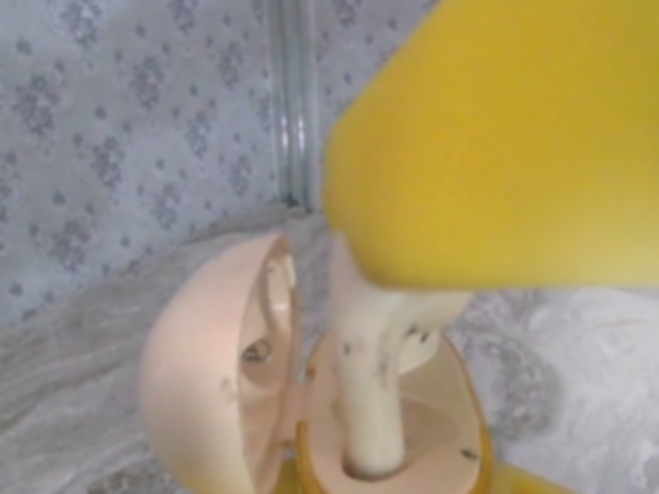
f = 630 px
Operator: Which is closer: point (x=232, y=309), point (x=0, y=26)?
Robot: Point (x=232, y=309)
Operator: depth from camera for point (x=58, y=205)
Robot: 58 centimeters
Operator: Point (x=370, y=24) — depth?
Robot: 71 centimeters
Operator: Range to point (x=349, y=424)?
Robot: 7 centimeters
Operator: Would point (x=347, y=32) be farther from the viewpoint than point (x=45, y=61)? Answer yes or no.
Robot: Yes
